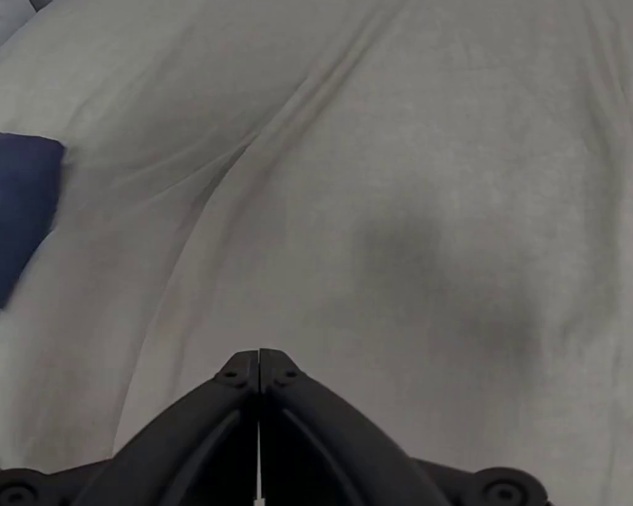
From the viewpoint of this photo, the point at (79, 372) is 19.7 centimetres away.
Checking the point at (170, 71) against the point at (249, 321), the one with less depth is the point at (249, 321).
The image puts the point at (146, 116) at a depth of 30.0 centimetres.
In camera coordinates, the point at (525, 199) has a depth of 21.7 centimetres.
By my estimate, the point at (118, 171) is 27.0 centimetres from the camera.
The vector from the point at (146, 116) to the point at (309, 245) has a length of 22.2 centimetres.
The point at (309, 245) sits 22.1 centimetres from the camera.
